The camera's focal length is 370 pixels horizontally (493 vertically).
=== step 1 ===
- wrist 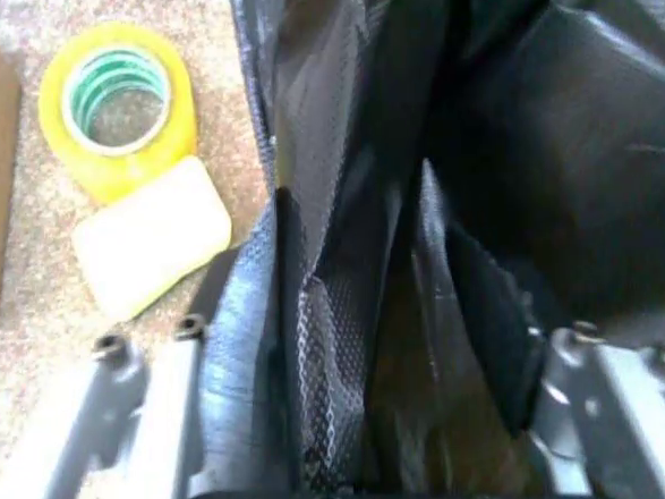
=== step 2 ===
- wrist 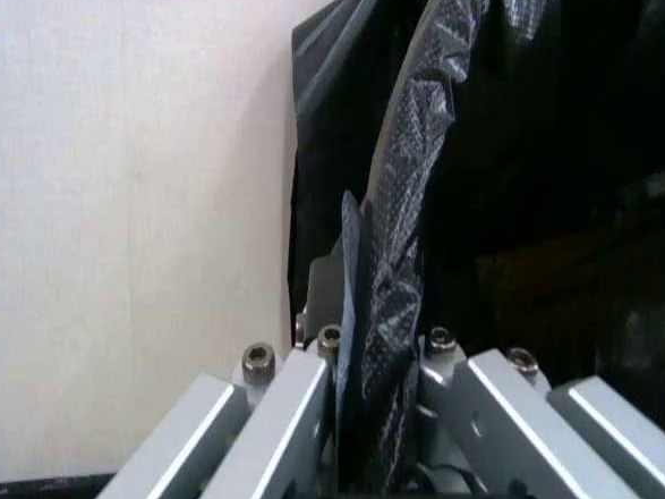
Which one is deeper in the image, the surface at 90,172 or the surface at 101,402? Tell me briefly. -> The surface at 101,402 is farther.
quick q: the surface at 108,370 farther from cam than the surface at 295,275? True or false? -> true
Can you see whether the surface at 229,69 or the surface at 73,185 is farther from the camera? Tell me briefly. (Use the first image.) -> It's the surface at 229,69.
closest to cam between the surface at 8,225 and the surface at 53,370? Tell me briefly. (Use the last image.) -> I'd say the surface at 8,225.
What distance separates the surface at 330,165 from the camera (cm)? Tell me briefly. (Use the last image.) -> Close to 31.3 cm.
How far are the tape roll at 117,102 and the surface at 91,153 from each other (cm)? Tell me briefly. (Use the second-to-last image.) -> Roughly 5.9 cm in a straight line.
